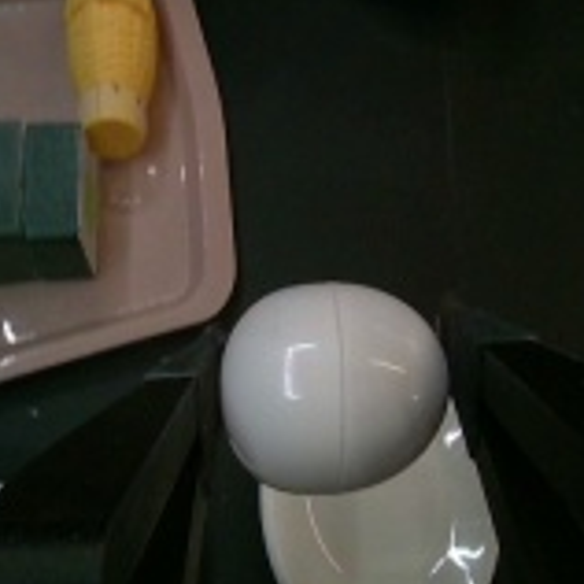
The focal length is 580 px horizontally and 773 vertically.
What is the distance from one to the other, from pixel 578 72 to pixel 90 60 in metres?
0.28

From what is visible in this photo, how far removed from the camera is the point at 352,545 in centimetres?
24.1

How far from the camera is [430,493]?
0.818ft

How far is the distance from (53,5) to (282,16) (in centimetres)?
12.0

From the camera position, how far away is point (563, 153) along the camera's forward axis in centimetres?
32.1

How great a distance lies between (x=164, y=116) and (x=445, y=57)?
0.16 meters

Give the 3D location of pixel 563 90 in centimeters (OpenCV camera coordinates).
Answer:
(16.2, -9.0, 33.2)

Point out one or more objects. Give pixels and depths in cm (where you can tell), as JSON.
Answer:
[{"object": "egg", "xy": [330, 382]}, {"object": "small plate", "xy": [386, 563], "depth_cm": 24.1}]

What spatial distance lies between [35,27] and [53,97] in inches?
1.29

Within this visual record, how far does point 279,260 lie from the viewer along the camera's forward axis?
11.30 inches

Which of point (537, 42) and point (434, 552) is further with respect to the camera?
point (537, 42)

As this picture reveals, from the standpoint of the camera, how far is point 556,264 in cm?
30.4

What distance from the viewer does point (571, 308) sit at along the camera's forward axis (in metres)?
0.30

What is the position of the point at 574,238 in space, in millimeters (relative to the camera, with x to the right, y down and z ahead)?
(155, -22, 309)

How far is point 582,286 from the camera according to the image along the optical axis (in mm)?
302

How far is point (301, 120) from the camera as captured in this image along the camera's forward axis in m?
0.31
